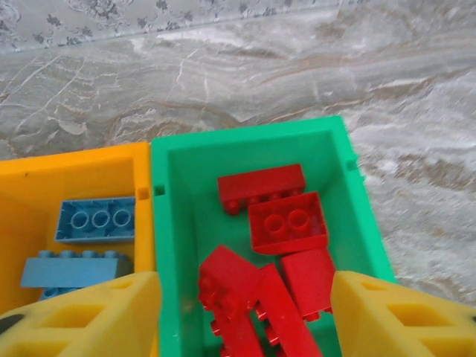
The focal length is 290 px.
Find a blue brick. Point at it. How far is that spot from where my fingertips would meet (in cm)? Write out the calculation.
Where the fingertips would meet: at (245, 288), depth ≈ 9.3 cm
Blue brick: at (86, 221), depth ≈ 22.3 cm
Forward = object depth - fingertip depth = 22.3 - 9.3 = 13.0 cm
Right of the fingertips ≈ -12.0 cm
Down from the fingertips ≈ -0.3 cm
Distance = √(forward² + right² + down²) = √(13.0² + (-12.0)² + (-0.3)²) = 17.7 cm
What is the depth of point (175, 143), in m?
0.177
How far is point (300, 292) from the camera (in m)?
0.186
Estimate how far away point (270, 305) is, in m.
0.182
